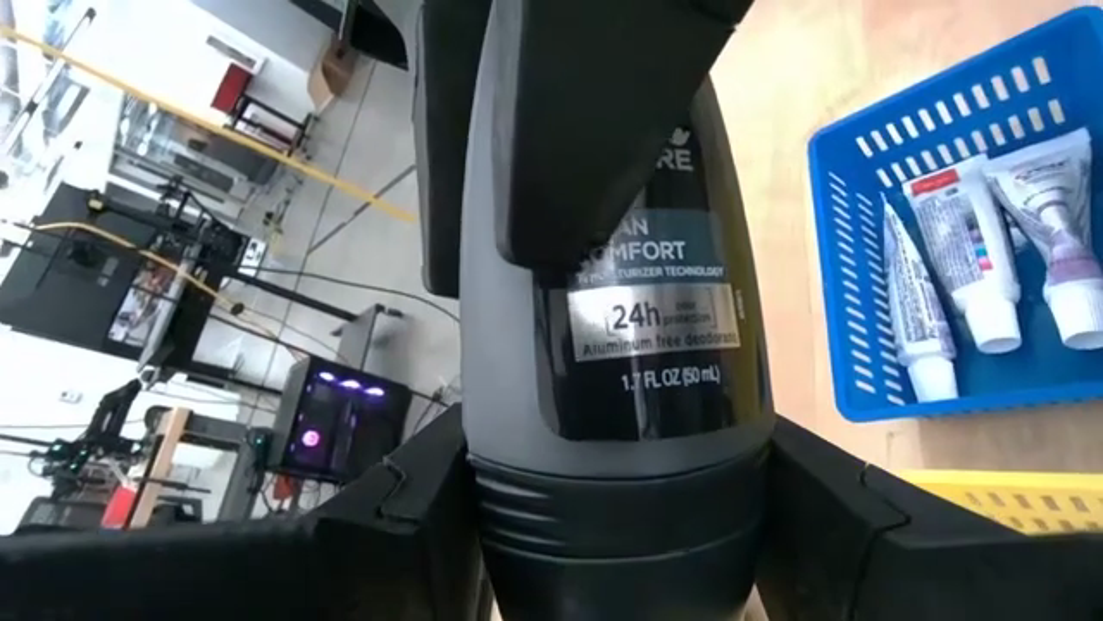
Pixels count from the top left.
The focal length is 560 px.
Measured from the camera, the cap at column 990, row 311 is 23.1 centimetres away.
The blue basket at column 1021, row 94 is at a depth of 24.6 centimetres.
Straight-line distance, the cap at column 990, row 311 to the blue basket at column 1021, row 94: 10.2 centimetres.
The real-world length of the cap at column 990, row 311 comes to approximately 2.4 centimetres.
